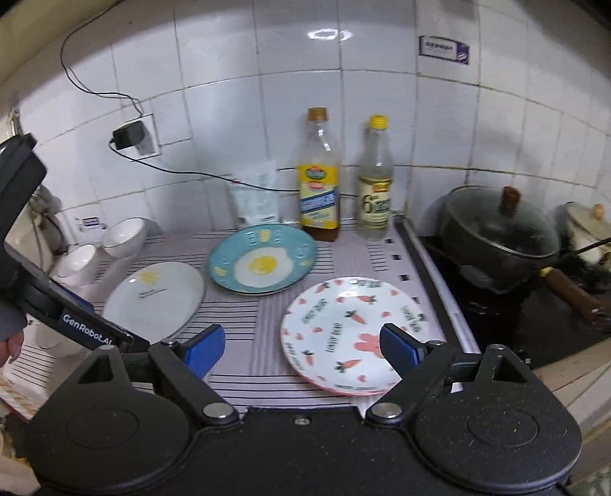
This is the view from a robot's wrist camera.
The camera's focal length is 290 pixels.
Q1. If someone slid the blue egg-print plate near x=268, y=257 over to the socket, would it travel up or down in the frame?
A1. Up.

Q2. Does the blue egg-print plate near x=268, y=257 span less than 0.1 metres in width? Write 1 for yes and 0 for no.
A2. 0

Q3. Answer right or left: where is the blue egg-print plate near x=268, y=257 relative to the socket in the photo?
A3. Right.

